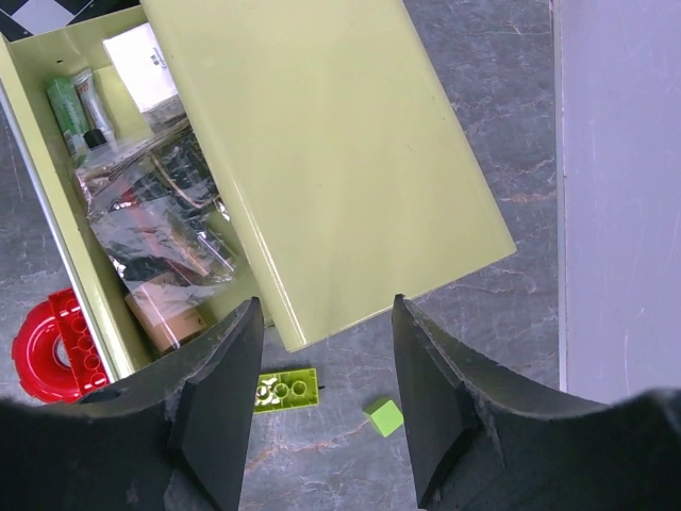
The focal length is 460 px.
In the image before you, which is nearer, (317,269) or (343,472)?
(317,269)

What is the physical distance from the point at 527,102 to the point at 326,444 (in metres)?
0.434

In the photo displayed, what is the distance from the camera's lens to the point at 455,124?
0.276 metres

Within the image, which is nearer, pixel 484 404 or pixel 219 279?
pixel 484 404

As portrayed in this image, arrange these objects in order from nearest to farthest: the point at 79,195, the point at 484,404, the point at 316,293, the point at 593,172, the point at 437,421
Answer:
the point at 484,404, the point at 437,421, the point at 316,293, the point at 79,195, the point at 593,172

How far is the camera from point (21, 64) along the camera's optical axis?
0.985 ft

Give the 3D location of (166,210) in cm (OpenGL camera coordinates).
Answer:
(-12.4, 3.2, -32.5)

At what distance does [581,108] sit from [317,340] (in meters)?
0.481

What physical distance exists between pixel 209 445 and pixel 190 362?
1.7 centimetres

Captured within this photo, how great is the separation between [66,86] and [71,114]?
23mm

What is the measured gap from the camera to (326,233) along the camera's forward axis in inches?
10.21

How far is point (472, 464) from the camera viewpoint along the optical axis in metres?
0.066

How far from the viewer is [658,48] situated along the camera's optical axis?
0.466 meters

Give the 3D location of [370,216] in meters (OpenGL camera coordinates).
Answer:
(0.017, 0.022, -0.262)

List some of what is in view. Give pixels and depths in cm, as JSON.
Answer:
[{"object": "green tube", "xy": [66, 106], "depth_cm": 32.7}, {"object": "white carton", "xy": [140, 59], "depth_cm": 31.0}, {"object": "olive-green box-shaped drawer cabinet", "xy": [330, 139], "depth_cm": 26.5}]

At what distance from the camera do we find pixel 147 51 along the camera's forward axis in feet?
1.022

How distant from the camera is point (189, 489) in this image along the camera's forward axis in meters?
0.073

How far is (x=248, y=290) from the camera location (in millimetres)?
347
